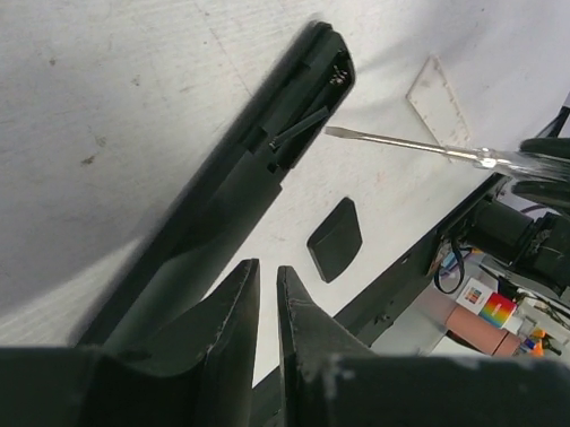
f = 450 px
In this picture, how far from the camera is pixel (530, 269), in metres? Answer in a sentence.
Along the camera's viewing axis, pixel (530, 269) is 0.47 m out.
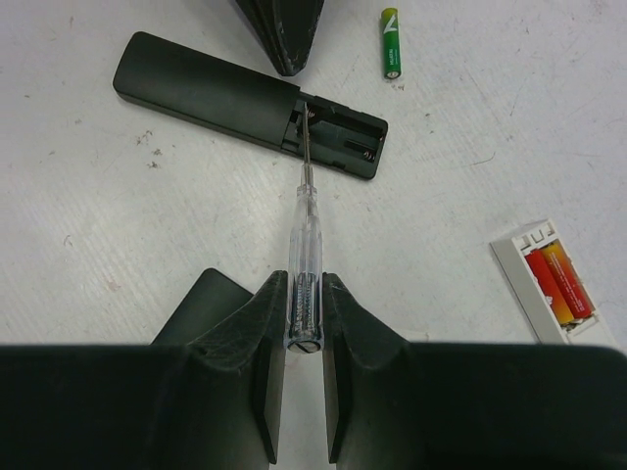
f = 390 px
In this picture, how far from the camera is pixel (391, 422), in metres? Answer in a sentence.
Along the camera's viewing axis, pixel (391, 422) is 0.04 m out.
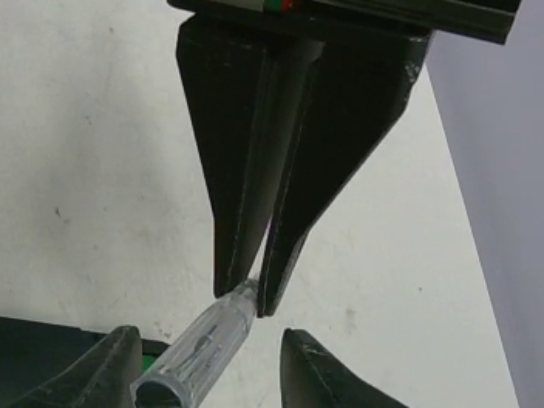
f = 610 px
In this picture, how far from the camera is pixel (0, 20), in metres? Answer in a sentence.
Along the camera's viewing axis, pixel (0, 20) is 0.30 m out.
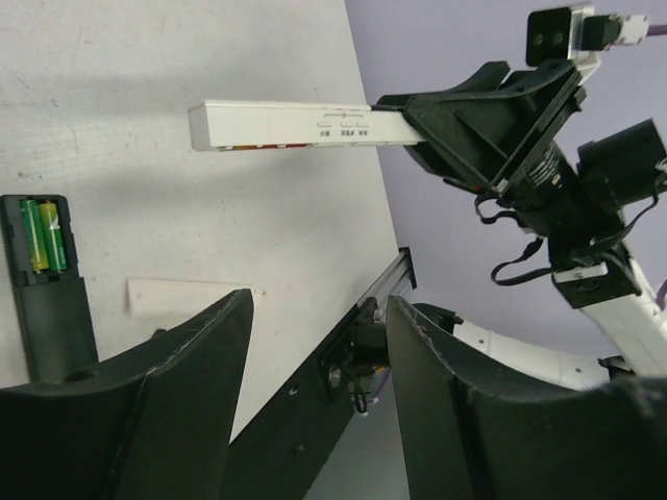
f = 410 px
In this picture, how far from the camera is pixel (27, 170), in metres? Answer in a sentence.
Along the camera's viewing axis, pixel (27, 170) is 0.26 m out.
